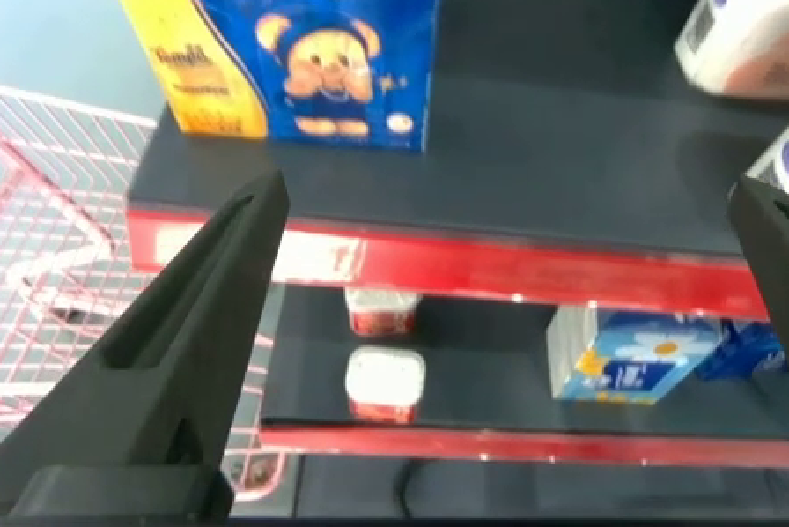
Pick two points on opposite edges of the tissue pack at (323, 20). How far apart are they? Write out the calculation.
Physical span ≈ 16.1 cm
Opposite edges: (125, 7), (434, 28)
Apparent span = √((434 - 125)² + (28 - 7)²) = 310 px
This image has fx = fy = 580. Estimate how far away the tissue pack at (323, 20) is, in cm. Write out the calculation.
Depth = focal length × physical span / apparent span = 580 × 16.1 / 310 = 30.1 cm
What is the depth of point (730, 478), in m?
1.103
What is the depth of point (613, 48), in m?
0.484
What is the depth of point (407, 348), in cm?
74.6
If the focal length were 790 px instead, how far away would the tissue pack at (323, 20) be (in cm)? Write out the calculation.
Depth = focal length × physical span / apparent span = 790 × 16.1 / 310 = 41.0 cm
